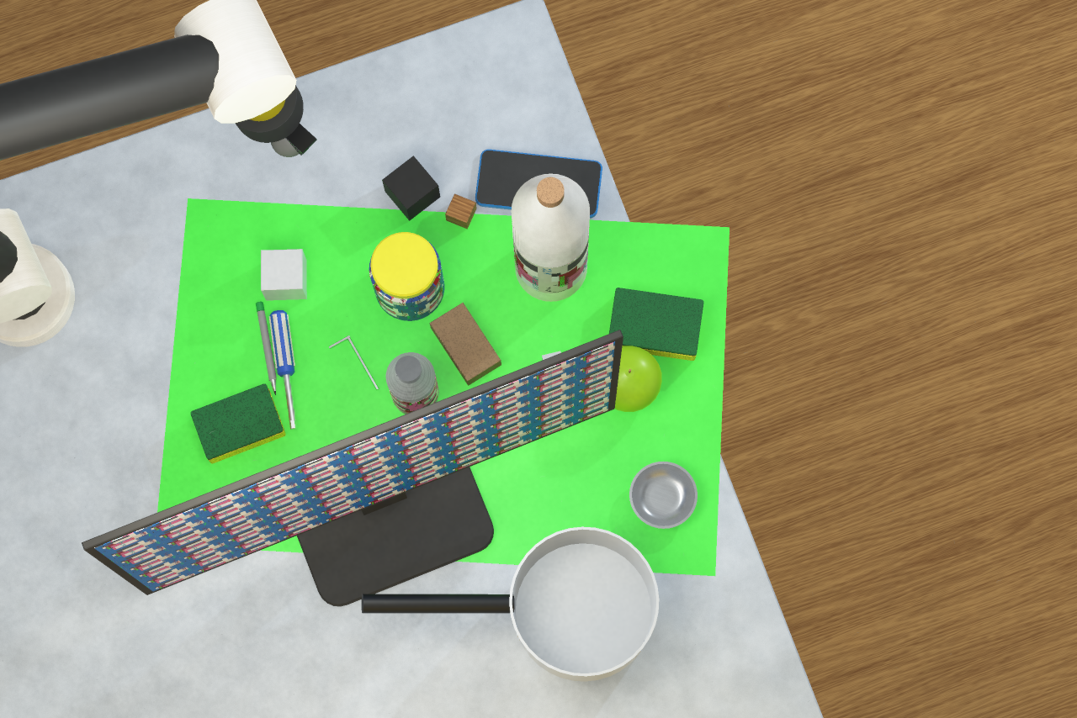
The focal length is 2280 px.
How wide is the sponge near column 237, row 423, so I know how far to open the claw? 7 cm
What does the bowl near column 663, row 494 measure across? 8 cm
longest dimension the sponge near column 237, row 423 10 cm
